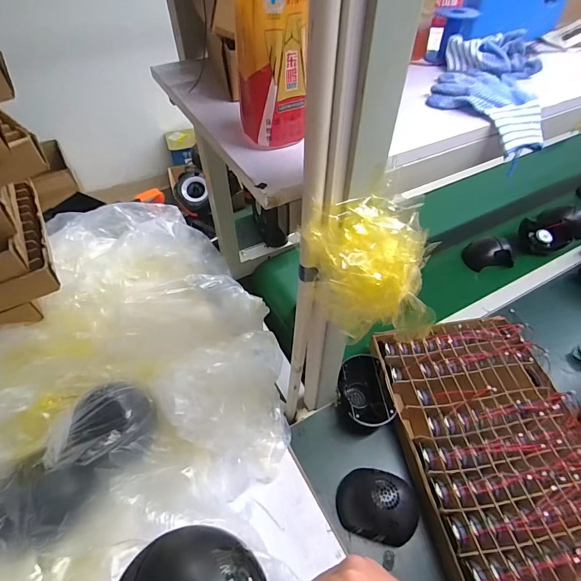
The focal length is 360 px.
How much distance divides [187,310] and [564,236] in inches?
40.76

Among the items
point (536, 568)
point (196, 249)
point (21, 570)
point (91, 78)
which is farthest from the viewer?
point (91, 78)

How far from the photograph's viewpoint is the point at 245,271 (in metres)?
1.010

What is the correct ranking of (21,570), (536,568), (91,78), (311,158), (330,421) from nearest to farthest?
(311,158), (21,570), (536,568), (330,421), (91,78)

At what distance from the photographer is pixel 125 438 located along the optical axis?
544 mm

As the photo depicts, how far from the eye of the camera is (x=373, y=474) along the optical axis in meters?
0.596

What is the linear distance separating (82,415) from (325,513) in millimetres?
433

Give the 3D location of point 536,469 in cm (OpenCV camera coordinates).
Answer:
(41.4, 30.2, 60.7)

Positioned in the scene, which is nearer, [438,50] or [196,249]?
[438,50]

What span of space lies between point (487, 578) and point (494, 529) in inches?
2.68

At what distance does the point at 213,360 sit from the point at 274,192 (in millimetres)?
392

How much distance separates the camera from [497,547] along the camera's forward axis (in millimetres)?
544

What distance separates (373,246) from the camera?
1.017ft

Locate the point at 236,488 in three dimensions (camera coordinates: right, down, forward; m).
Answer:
(-0.090, 0.333, 0.608)

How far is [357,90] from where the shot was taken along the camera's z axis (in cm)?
26.1

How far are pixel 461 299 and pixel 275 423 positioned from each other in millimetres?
642

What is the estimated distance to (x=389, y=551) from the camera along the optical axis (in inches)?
22.85

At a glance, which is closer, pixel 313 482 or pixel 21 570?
pixel 21 570

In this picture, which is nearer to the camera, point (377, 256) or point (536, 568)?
point (377, 256)

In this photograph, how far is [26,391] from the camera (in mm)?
526

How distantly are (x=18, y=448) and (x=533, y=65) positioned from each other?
952 mm

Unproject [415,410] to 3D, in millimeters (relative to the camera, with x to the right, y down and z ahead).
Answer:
(234, 224, 674)

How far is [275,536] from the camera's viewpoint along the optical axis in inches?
22.56
